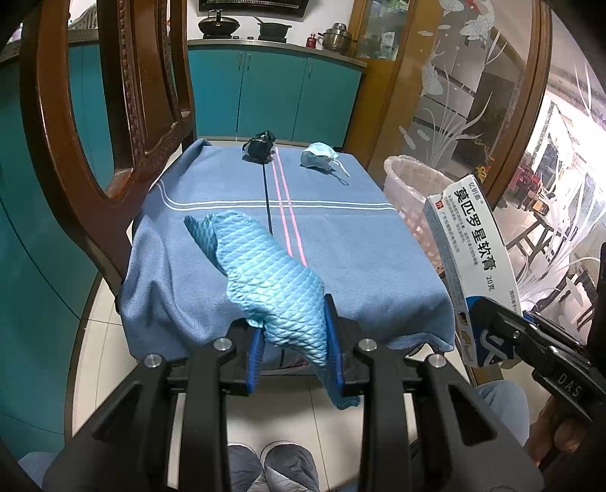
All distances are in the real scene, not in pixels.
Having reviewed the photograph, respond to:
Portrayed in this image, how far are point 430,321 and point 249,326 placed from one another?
305mm

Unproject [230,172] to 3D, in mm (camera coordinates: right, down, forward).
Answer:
(-118, -135, 411)

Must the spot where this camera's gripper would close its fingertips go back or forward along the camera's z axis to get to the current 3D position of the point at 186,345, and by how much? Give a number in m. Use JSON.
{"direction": "forward", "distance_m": 0.082}

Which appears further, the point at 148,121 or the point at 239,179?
the point at 239,179

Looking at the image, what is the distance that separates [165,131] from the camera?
286mm

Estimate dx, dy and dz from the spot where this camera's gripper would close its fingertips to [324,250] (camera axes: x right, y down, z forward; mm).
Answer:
(39, -27, 165)

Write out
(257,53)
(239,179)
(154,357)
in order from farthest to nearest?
1. (257,53)
2. (239,179)
3. (154,357)

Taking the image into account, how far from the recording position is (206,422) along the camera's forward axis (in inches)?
1.65

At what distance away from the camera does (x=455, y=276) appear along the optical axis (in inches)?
5.32

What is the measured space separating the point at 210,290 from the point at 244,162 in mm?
305

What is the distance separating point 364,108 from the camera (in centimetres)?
142.0

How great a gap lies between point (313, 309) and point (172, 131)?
35.7 centimetres

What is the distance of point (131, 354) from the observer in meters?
0.20

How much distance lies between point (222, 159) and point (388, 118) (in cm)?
117.2

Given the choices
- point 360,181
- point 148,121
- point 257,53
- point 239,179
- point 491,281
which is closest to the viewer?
point 491,281

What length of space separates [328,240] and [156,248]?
0.702ft

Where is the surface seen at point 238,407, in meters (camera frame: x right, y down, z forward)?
(-0.135, 0.401, 0.458)

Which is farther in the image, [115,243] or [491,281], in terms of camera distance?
[115,243]

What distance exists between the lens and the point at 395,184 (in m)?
0.39

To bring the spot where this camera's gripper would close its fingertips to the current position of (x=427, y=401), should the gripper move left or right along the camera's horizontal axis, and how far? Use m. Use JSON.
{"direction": "right", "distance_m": 0.041}

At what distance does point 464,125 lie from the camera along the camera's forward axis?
643mm

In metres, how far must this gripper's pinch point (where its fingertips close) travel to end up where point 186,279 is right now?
0.15

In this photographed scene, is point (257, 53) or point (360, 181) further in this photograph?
point (257, 53)

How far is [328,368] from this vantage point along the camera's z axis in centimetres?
8.5

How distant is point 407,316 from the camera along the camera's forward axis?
0.26 m

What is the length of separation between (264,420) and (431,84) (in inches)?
56.10

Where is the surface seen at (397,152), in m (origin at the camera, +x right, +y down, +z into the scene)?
(0.571, -0.504, 1.121)
